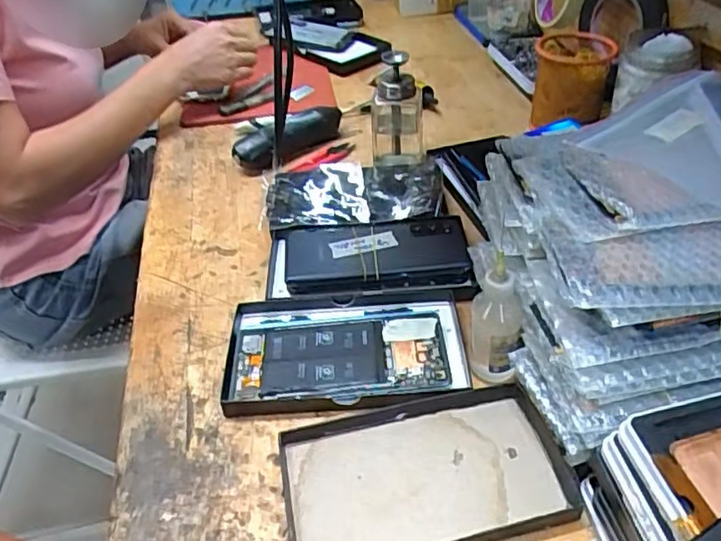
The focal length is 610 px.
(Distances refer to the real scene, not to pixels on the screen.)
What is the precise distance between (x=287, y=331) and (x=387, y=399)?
10.3 centimetres

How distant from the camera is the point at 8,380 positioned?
841 millimetres

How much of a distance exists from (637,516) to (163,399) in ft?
1.052

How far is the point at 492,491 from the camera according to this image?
14.97 inches

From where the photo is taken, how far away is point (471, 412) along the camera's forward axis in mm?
425

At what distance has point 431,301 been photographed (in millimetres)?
503

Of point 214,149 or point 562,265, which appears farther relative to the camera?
point 214,149

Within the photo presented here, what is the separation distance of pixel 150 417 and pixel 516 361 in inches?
10.19

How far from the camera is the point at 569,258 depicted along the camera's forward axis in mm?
347

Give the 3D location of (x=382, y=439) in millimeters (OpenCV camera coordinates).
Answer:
(15, 114, 413)

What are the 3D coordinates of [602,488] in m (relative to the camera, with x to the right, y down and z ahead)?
(0.139, 0.126, 0.348)

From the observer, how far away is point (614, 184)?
0.371m

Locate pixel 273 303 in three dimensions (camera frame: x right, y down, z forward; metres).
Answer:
(-0.072, 0.027, 0.503)

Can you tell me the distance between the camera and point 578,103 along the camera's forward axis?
0.654 meters

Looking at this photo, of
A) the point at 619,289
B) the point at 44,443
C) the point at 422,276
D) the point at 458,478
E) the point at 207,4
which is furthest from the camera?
the point at 207,4

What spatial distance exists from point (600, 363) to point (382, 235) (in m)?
0.246

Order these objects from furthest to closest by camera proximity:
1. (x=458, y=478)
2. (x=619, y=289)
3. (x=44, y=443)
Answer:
(x=44, y=443), (x=458, y=478), (x=619, y=289)

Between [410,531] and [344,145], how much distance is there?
1.494 ft

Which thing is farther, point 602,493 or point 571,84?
point 571,84

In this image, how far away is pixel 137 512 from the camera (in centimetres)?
38.3

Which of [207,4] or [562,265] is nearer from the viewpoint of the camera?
[562,265]

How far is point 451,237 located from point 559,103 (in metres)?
0.237

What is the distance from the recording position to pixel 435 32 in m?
1.033
